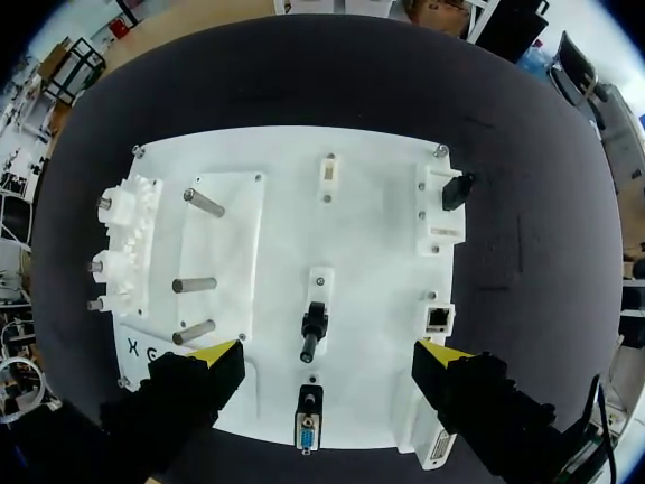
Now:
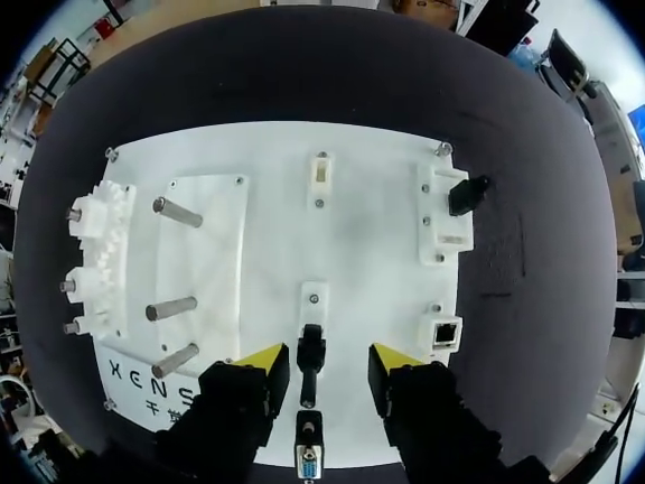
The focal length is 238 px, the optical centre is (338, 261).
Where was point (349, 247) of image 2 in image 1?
[353, 237]
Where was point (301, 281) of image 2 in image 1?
[310, 266]
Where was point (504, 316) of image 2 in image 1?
[500, 309]
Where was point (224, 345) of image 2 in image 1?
[238, 322]
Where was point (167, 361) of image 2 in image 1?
[187, 331]
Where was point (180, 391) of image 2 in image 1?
hidden
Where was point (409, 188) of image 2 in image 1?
[408, 186]
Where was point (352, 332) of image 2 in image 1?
[354, 313]
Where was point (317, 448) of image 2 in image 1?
[315, 417]
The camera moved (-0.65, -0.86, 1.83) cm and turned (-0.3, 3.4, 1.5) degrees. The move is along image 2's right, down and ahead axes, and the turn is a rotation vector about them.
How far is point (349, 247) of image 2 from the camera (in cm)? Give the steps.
Match in image 1: (353, 237)
Lens distortion: small
Without the rotation = (353, 237) rotated by (0.3, -3.4, -1.5) degrees = (338, 236)
Shift in x = 338 − 349 = -11 px
Pixels from centre = 338 − 338 = 0 px
Depth = (focal length × move right − pixels from centre × move ahead) / shift = (238 × (-0.65) − 0 × 1.83) / (-11) = (-154.7 − 0) / (-11) = -154.7 / (-11) = 14.1 cm
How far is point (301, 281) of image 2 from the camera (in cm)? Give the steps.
Match in image 1: (310, 266)
Lens distortion: small
Without the rotation = (310, 266) rotated by (0.3, -3.4, -1.5) degrees = (296, 266)
Shift in y = 266 − 281 = -15 px
Pixels from centre = 266 − 261 = 5 px
Depth = (focal length × move down − pixels from centre × move ahead) / shift = (238 × (-0.86) − 5 × 1.83) / (-15) = (-204.68 − 9.15) / (-15) = -213.83 / (-15) = 14.3 cm
